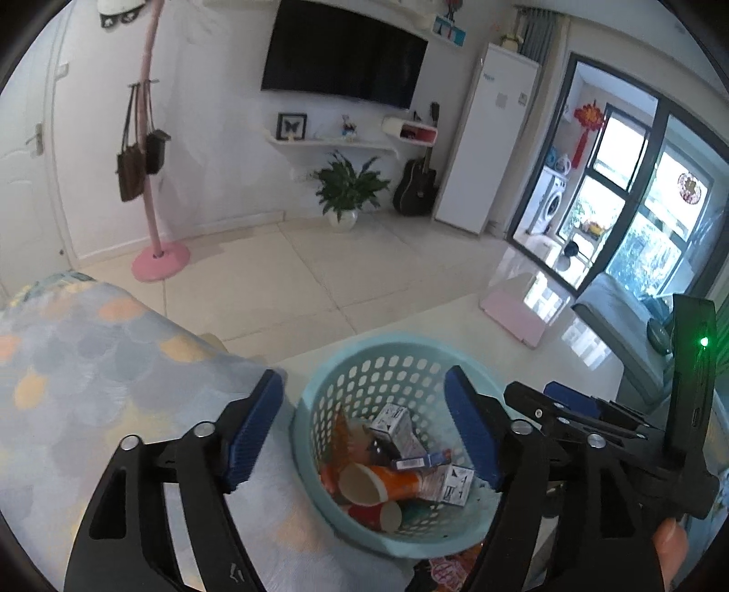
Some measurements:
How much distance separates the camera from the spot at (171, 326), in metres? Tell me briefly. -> Close to 0.204 meters.
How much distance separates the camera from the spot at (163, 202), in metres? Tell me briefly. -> Close to 1.251 meters.
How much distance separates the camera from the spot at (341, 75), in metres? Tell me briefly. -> Close to 1.261 meters.
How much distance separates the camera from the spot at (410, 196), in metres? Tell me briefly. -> Close to 2.201 meters.
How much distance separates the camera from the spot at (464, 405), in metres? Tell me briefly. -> Close to 0.094 meters.
